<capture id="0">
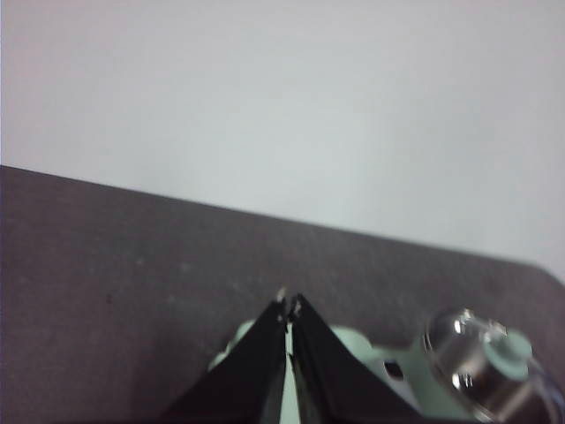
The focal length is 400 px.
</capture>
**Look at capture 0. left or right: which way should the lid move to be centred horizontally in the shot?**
Left

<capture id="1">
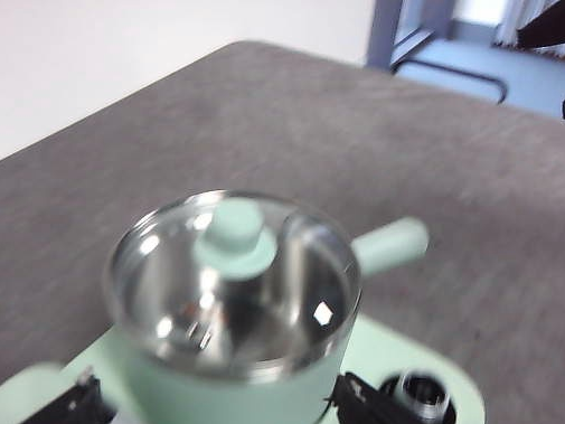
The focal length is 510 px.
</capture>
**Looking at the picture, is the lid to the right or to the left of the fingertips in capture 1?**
Left

